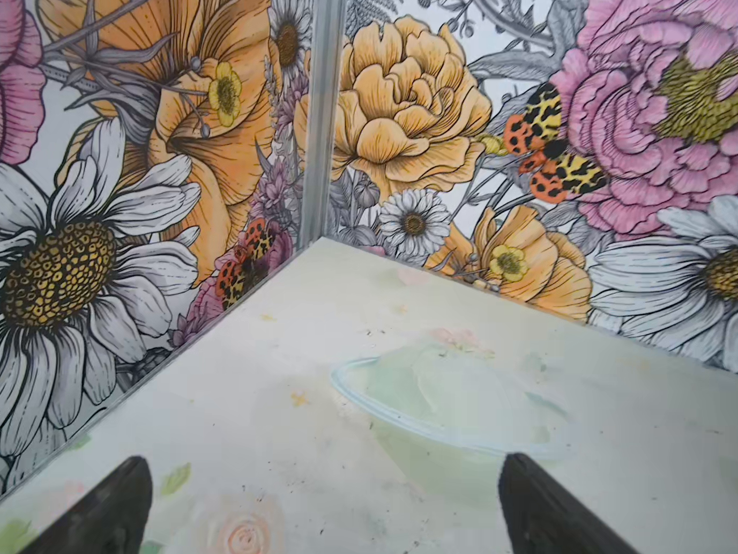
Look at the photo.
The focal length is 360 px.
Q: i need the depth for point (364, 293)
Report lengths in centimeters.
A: Around 56.5 cm
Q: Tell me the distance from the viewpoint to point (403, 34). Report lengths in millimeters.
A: Around 545 mm
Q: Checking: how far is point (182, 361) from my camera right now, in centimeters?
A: Around 39.6 cm
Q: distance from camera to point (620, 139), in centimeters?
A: Around 51.2 cm
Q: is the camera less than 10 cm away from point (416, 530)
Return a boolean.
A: False
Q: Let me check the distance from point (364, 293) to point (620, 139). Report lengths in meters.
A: Around 0.391 m
